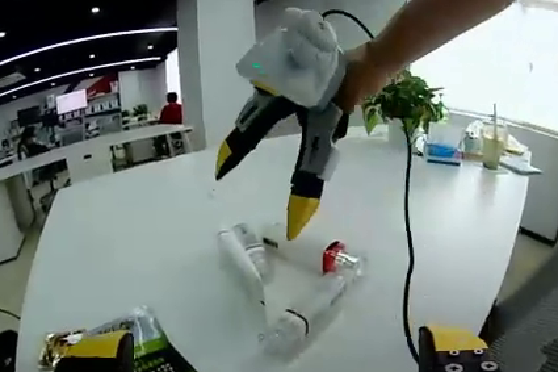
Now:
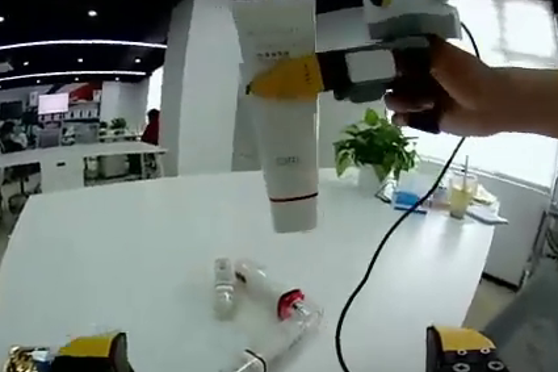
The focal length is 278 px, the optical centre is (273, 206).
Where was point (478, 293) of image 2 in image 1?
[516, 247]
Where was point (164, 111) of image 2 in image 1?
[184, 90]
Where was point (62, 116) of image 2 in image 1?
[82, 112]
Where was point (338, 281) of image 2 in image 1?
[376, 235]
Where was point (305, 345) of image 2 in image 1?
[349, 297]
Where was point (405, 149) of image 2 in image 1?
[431, 101]
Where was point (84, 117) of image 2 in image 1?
[105, 109]
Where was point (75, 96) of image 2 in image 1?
[93, 91]
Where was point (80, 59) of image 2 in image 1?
[92, 55]
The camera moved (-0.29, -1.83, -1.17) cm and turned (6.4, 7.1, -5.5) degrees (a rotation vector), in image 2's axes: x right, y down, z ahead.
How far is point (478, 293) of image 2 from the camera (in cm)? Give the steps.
Match in image 1: (516, 247)
Lens distortion: too large to triangulate
Depth by eye ~ 163.9 cm
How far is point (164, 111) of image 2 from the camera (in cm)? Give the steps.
Match in image 1: (184, 90)
Lens distortion: too large to triangulate
Depth by eye ~ 282.9 cm
